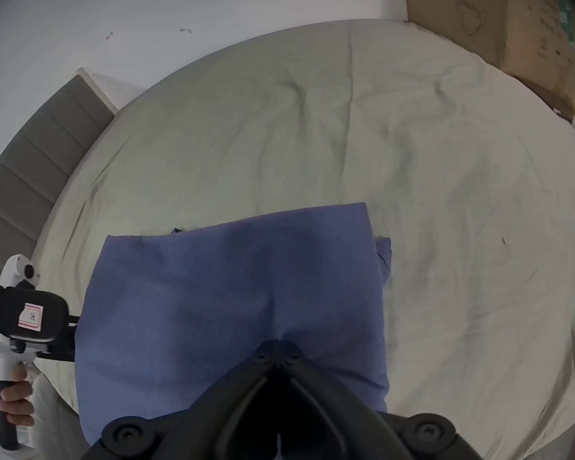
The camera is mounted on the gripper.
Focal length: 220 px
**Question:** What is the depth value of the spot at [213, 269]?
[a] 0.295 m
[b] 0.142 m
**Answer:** b

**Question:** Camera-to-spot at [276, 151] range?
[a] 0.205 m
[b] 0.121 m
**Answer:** a

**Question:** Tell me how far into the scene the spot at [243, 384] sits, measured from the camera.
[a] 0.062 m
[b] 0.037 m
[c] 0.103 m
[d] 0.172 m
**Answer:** a

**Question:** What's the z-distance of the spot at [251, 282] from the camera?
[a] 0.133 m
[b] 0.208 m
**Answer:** a

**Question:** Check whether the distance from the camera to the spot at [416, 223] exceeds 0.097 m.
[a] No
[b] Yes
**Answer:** b

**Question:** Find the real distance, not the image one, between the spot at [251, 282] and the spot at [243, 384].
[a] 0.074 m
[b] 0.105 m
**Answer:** a

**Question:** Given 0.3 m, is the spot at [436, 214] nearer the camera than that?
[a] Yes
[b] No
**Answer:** a

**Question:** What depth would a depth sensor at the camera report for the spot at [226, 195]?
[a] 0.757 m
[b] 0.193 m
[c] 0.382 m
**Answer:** b

